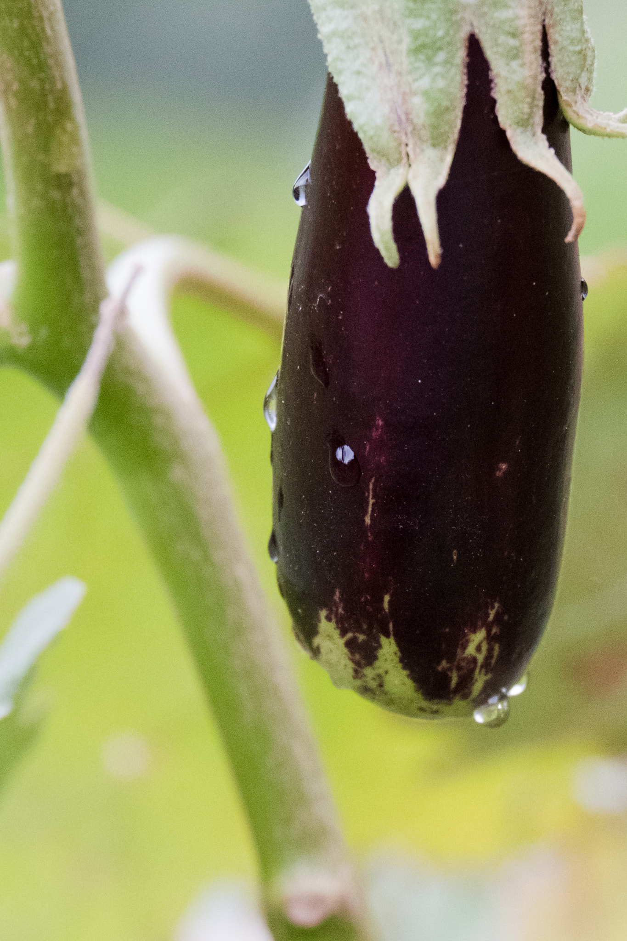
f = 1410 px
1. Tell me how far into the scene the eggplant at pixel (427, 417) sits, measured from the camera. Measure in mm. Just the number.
224
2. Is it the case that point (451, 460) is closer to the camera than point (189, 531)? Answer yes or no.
Yes
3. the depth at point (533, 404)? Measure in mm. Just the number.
226
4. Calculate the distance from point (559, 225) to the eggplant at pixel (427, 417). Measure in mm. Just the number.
36
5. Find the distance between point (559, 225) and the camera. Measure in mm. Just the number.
220
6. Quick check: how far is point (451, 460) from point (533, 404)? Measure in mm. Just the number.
16
